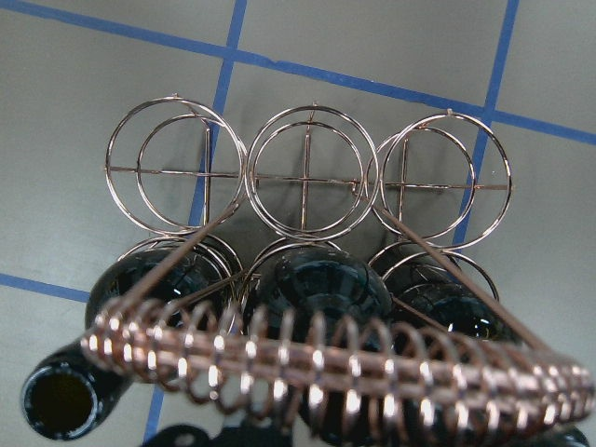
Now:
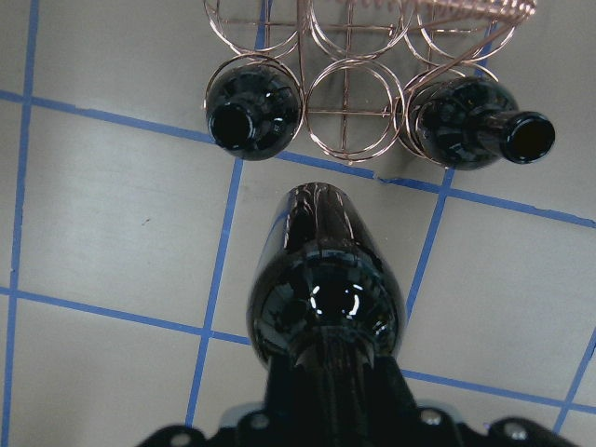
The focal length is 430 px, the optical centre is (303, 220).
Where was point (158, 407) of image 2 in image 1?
out of view
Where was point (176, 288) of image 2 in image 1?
out of view
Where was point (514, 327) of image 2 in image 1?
out of view
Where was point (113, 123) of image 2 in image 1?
[13, 288]
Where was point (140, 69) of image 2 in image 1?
[50, 224]
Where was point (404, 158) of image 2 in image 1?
hidden
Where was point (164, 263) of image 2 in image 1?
out of view
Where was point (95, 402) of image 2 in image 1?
out of view
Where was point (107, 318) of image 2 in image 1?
out of view
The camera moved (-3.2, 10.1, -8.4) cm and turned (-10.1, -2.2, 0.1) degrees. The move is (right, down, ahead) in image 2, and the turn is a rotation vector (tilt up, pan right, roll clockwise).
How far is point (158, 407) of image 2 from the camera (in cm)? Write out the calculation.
Match in image 1: out of view, so can't triangulate
Depth by eye ≈ 57.1 cm
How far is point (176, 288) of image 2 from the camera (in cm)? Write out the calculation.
Match in image 1: out of view, so can't triangulate
Depth by eye ≈ 53.0 cm
